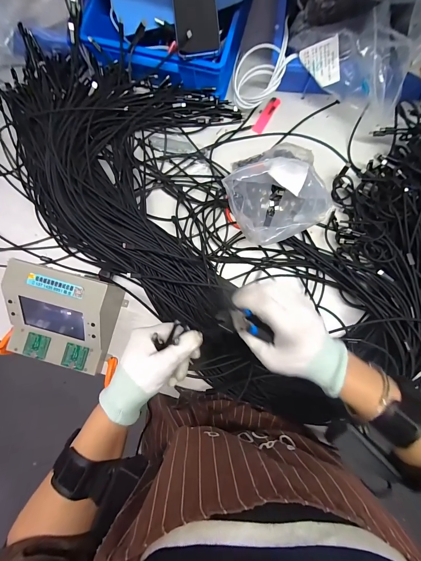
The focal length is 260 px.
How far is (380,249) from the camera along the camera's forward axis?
42.0 centimetres

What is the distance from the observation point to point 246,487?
17.6 centimetres

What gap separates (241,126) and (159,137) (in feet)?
0.54

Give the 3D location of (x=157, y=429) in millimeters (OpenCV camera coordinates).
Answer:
(-87, 246, 422)

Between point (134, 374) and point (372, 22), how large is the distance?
580 mm

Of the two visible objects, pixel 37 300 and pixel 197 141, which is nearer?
pixel 37 300

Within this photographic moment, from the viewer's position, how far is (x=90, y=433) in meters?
0.26

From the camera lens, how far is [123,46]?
1.483ft

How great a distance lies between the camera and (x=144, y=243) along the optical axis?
1.348ft

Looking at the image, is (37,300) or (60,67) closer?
(37,300)

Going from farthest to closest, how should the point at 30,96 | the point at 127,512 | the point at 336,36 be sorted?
the point at 30,96 > the point at 336,36 > the point at 127,512

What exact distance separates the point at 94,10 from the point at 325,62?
43.1cm

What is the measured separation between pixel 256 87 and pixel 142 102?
23.0 cm

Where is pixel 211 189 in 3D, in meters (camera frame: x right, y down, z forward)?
(0.002, -0.176, 0.490)

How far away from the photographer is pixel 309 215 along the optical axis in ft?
1.35

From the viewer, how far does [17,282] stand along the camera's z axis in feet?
1.34

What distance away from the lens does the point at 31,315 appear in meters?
0.43

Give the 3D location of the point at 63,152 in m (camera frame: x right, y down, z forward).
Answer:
(-0.248, -0.217, 0.432)

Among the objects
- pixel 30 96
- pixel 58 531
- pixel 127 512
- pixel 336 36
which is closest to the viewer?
pixel 127 512

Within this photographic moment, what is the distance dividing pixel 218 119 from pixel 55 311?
18.33 inches

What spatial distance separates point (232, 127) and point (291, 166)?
0.20m

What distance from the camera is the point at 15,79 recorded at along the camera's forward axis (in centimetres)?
50.0

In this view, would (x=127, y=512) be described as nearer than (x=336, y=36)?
Yes
